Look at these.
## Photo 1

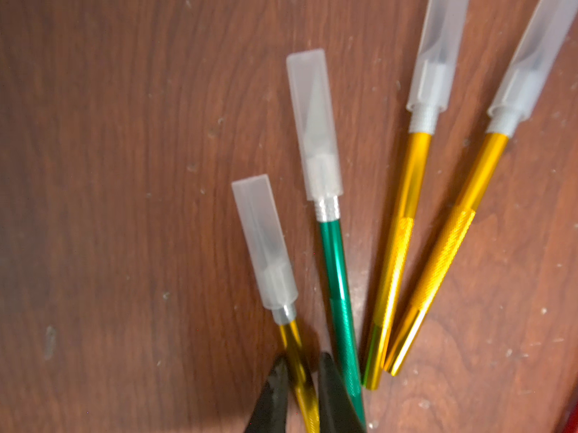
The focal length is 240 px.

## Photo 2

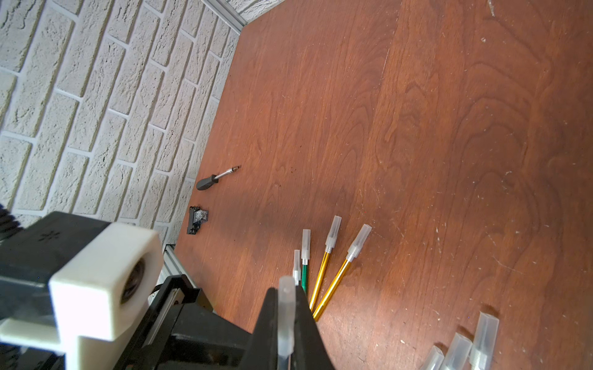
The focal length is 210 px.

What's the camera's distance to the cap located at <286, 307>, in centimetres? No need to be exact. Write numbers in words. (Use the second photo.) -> eight centimetres
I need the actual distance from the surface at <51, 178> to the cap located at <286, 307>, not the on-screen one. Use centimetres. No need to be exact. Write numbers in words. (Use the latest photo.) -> sixty-six centimetres
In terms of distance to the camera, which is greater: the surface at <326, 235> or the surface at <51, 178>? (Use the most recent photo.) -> the surface at <51, 178>
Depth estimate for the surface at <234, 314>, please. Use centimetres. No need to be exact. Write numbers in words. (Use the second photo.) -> thirty-eight centimetres
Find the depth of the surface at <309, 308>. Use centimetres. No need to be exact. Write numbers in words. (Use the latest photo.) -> eight centimetres
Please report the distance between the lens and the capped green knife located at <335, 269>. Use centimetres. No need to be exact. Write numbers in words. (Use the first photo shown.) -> eight centimetres
